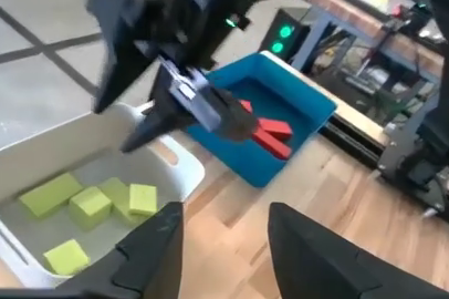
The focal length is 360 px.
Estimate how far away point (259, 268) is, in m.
0.418
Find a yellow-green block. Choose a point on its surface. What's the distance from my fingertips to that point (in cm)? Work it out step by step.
Where the fingertips would meet: pixel (232, 221), depth: about 11.0 cm
Yellow-green block: pixel (43, 199), depth: about 36.5 cm
Ahead = object depth - fingertip depth = 36.5 - 11.0 = 25.5 cm
Right of the fingertips: about -16.9 cm
Down from the fingertips: about 2.3 cm
Total distance = sqrt(ahead^2 + right^2 + down^2) = sqrt(25.5^2 + (-16.9)^2 + 2.3^2) = 30.7 cm
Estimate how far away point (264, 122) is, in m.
0.612
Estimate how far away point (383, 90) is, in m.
2.661
